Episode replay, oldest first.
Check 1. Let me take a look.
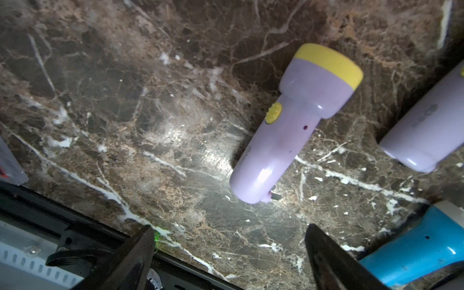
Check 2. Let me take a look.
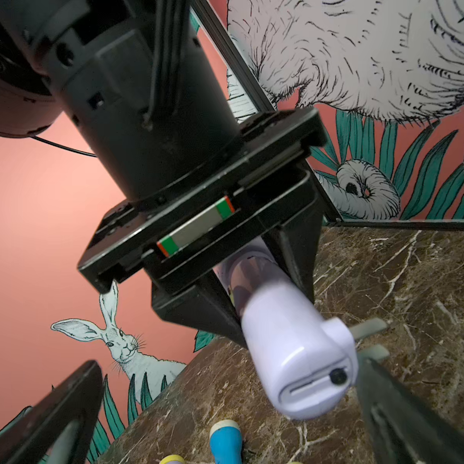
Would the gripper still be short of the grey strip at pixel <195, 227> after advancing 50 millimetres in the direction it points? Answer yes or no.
no
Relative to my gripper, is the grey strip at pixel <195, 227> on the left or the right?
left
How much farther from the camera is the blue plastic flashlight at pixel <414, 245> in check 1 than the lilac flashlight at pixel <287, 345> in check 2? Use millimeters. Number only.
74
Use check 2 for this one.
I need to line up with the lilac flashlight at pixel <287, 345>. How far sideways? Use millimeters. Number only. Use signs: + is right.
22
